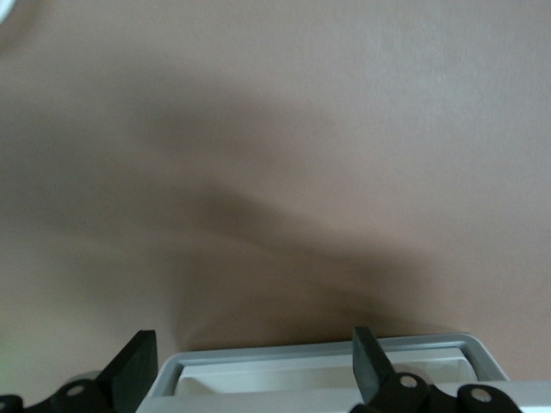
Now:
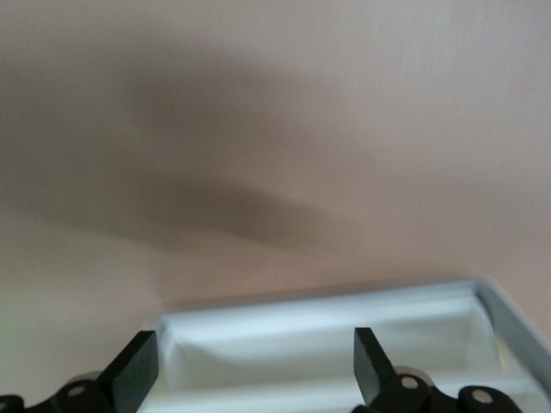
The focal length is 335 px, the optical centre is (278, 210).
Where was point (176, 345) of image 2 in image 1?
[186, 381]
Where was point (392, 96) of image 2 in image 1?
[391, 176]
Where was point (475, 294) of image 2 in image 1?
[462, 353]
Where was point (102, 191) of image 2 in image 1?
[134, 237]
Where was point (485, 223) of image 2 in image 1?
[471, 286]
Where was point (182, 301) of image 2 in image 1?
[193, 339]
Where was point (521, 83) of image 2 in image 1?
[499, 173]
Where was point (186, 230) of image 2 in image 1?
[205, 275]
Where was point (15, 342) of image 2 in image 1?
[33, 367]
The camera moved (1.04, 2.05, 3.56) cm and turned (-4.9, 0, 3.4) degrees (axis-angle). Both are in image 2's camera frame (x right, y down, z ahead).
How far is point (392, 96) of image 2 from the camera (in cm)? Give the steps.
In image 1: (391, 176)
Lens distortion: small
With the camera's turn undone = (391, 176) rotated by (4.9, 0, -3.4) degrees = (389, 140)
Disparity in y = 140 − 96 = 44 px
Pixels from centre = 140 − 210 = -70 px
Depth = (focal length × move down − pixels from centre × move ahead) / disparity = (335 × 2.05 − (-70) × 3.56) / 44 = (686.75 − (-249.2)) / 44 = 935.95 / 44 = 21.3 cm
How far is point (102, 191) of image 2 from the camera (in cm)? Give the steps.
In image 1: (134, 237)
Lens distortion: small
With the camera's turn undone = (134, 237) rotated by (4.9, 0, -3.4) degrees = (136, 217)
Disparity in x = 136 − 102 = 34 px
Pixels from centre = 136 − 278 = -142 px
Depth = (focal length × move right − pixels from centre × move ahead) / disparity = (335 × 1.04 − (-142) × 3.56) / 34 = (348.4 − (-505.52)) / 34 = 853.92 / 34 = 25.1 cm
